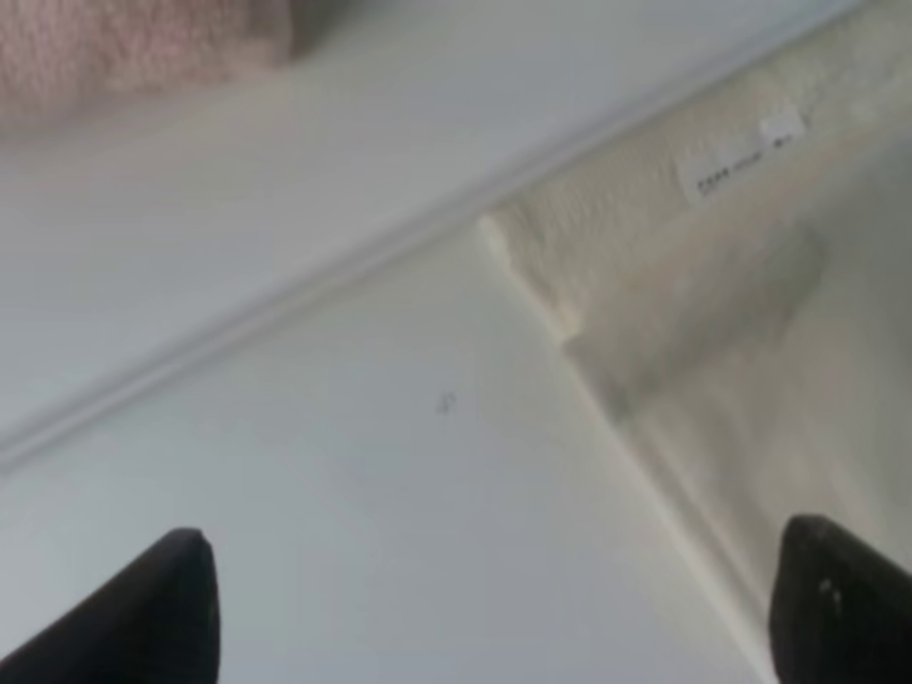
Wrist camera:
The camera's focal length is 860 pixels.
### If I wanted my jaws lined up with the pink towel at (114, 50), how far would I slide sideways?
Relative to the jaws, the side-to-side position of the pink towel at (114, 50) is 2.5 in left.

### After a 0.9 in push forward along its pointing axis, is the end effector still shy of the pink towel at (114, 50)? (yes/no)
Yes

